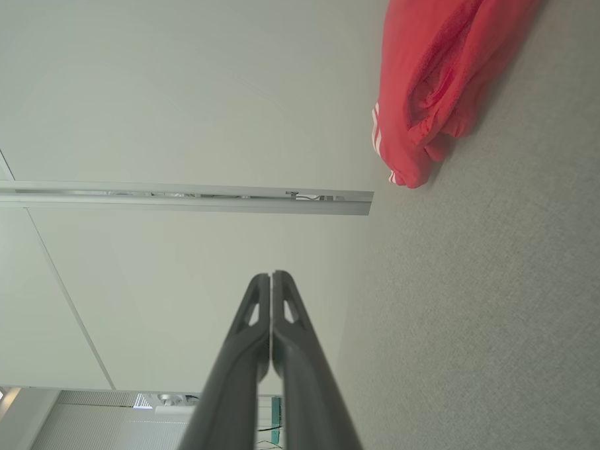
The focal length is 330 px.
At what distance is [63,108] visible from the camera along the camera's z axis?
547 millimetres

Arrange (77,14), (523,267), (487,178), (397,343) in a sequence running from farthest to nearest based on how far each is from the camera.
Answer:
1. (77,14)
2. (397,343)
3. (487,178)
4. (523,267)

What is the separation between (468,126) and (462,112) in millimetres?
16

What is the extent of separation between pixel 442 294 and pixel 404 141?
144 mm

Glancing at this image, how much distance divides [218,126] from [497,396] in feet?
1.765

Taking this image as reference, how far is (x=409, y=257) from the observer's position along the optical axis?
1.266 feet

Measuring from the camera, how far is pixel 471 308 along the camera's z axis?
26.9 cm

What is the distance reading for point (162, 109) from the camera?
56.5 cm

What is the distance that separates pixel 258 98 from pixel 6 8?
39.7 centimetres

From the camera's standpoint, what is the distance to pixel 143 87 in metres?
0.545

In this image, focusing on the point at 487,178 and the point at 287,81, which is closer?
the point at 487,178

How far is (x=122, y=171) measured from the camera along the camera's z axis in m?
0.612

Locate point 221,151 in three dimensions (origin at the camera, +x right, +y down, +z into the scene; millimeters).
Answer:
(-145, -134, 602)

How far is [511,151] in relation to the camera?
24.9 cm

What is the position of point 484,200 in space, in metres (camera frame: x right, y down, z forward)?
(0.144, -0.018, 0.272)

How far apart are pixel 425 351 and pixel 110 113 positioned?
606mm

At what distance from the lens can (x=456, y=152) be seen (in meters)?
0.320

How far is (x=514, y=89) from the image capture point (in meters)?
0.251

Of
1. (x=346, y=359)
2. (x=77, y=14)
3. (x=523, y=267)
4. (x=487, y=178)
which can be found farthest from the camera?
(x=346, y=359)

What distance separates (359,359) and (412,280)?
225 mm

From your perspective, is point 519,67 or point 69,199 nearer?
point 519,67

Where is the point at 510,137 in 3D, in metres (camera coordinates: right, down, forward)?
(0.149, -0.062, 0.251)

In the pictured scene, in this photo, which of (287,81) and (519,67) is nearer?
(519,67)
